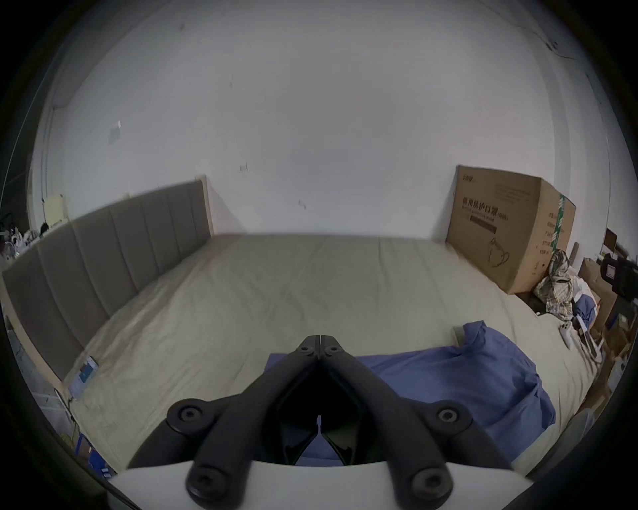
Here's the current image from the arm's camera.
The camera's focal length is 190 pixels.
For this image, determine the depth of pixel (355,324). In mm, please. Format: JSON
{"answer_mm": 428}
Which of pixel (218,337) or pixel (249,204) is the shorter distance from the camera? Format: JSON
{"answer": "pixel (218,337)"}
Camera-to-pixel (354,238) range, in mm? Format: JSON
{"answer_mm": 911}
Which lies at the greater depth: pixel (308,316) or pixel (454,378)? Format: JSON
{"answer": "pixel (308,316)"}
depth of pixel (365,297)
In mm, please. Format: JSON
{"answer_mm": 516}
